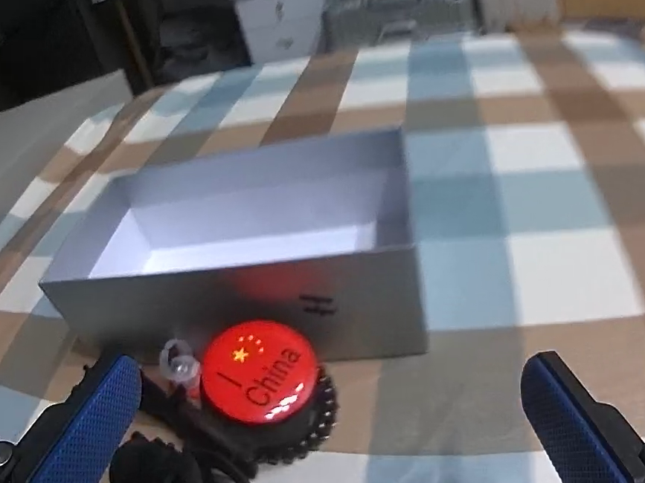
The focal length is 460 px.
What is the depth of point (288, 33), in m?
1.61
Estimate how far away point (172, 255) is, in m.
0.29
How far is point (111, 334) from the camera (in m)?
0.20
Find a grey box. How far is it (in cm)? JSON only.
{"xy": [295, 233], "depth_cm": 27.9}
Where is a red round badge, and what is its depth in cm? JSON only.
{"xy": [258, 368], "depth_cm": 15.8}
